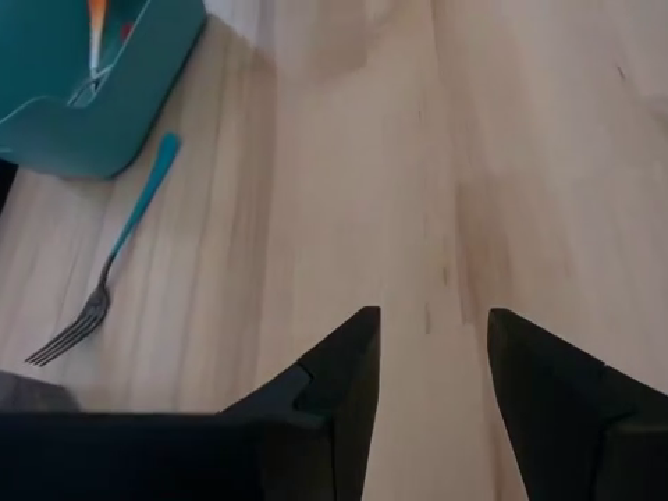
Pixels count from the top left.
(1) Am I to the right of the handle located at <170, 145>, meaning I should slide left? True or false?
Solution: true
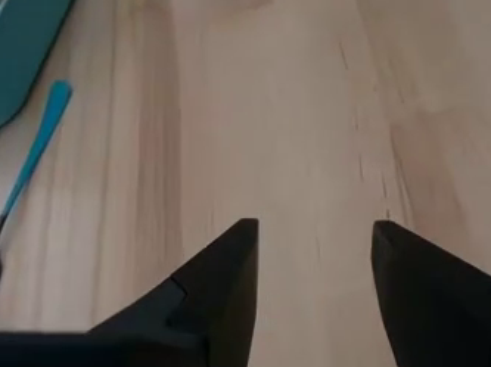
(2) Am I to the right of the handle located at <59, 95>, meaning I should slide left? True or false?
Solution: true
